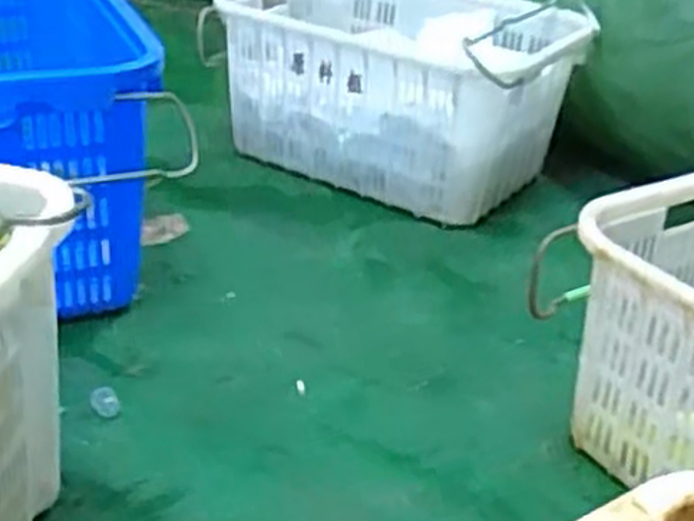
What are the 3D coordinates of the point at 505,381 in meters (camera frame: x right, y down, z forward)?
(0.205, 0.157, 1.289)

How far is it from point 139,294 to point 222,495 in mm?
458

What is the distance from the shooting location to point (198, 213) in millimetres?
1738

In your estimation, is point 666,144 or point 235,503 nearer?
point 235,503

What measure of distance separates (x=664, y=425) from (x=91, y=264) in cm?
76.3

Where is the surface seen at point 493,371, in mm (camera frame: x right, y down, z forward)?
(195, 148, 1322)

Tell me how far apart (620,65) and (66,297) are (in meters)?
1.003

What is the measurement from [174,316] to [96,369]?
7.45 inches

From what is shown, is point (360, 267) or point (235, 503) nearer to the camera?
point (235, 503)

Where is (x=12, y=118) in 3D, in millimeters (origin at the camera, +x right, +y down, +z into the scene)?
(-397, -169, 1154)

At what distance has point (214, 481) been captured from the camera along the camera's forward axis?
3.632 ft

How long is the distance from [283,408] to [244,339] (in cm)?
17.7

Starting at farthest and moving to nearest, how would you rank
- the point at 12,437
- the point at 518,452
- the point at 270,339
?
the point at 270,339
the point at 518,452
the point at 12,437

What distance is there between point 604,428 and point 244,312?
1.837ft

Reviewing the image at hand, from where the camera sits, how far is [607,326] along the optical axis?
3.543 feet

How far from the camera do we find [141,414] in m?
1.210

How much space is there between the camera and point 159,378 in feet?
4.196

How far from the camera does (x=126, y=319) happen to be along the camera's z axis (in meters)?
1.389

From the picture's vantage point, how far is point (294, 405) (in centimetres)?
123.7

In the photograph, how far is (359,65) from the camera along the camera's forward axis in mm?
1625

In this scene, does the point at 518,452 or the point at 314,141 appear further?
the point at 314,141

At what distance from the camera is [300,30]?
164.8 cm

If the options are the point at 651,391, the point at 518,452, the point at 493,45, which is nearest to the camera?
the point at 651,391
